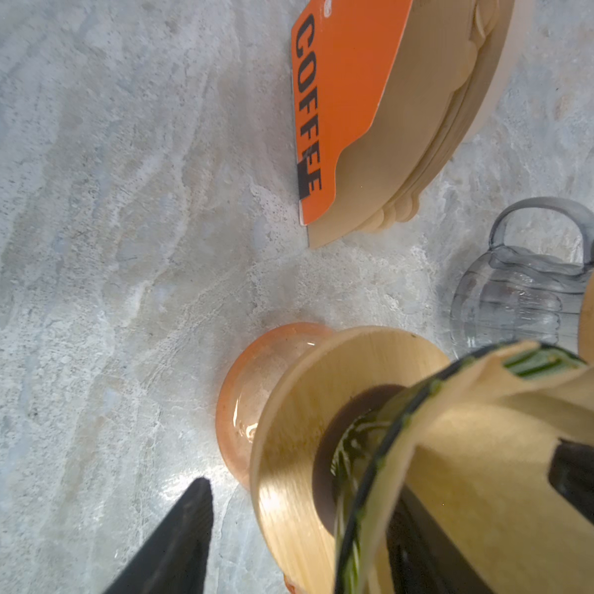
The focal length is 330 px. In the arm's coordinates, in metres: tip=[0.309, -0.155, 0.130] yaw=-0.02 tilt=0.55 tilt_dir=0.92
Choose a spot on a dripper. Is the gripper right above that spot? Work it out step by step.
Dripper: pixel (292, 411)
Spot straight below the gripper: (277, 460)
Error right in the image ≈ 0.006 m
Error up in the image ≈ 0.015 m
Image right, in the arm's axes = (cos(yaw), sin(yaw)) = (cos(-0.02), sin(-0.02)) = (1.000, -0.020)
Image up, in the arm's axes = (-sin(yaw), cos(yaw)) = (0.020, 1.000)
Move = error right · image right + error up · image up = 0.006 · (1.000, -0.020) + 0.015 · (0.020, 1.000) = (0.006, 0.015) m
Goal = tip + move = (0.309, -0.155) + (0.006, 0.015) = (0.315, -0.140) m
Distance to move = √(0.006² + 0.015²) = 0.016 m
Lined up (within 0.02 m)? 0.016 < 0.02, so yes
